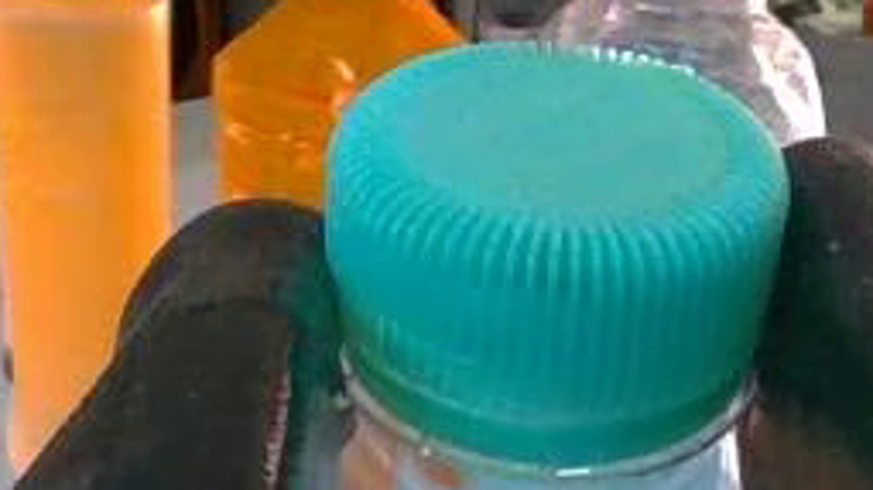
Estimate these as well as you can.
In the real world, how wide is the green ribbed cap?
A) 92 mm
B) 51 mm
C) 15 mm
D) 28 mm
Answer: D)
Tell me the distance between the camera and the green ribbed cap.
A) 140 mm
B) 82 mm
Answer: B)
